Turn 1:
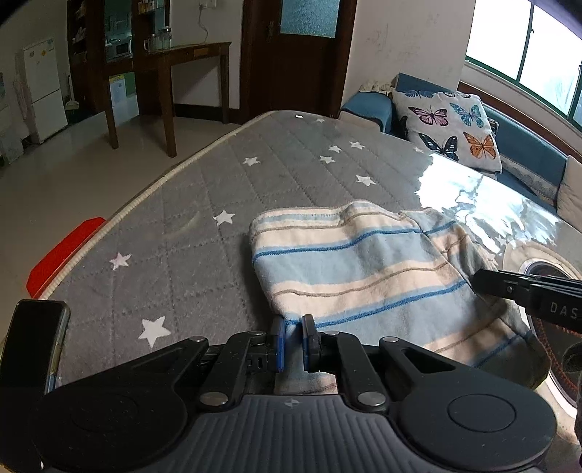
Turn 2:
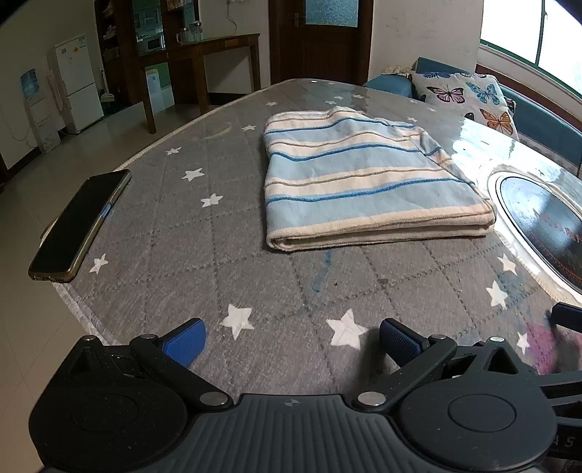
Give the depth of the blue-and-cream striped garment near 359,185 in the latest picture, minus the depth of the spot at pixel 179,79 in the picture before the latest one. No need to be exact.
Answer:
-1803 millimetres.
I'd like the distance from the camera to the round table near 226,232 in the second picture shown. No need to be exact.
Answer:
~216 millimetres.
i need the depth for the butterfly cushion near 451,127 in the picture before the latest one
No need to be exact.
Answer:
~1155 millimetres.
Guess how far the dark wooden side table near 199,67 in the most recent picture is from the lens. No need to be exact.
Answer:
~1495 millimetres.
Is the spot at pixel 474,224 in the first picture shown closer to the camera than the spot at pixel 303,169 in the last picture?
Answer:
No.
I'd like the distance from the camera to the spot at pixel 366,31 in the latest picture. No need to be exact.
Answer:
~1431 millimetres.
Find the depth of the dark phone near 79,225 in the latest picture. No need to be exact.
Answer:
~212 millimetres.
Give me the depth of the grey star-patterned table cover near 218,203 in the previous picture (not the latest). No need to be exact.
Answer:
~284 millimetres.
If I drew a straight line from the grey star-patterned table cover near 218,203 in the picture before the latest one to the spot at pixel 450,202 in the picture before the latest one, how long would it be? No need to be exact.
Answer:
~313 millimetres.
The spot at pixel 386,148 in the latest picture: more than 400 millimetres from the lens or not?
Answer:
No.
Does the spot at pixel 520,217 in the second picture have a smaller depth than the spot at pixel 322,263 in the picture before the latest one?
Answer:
No.
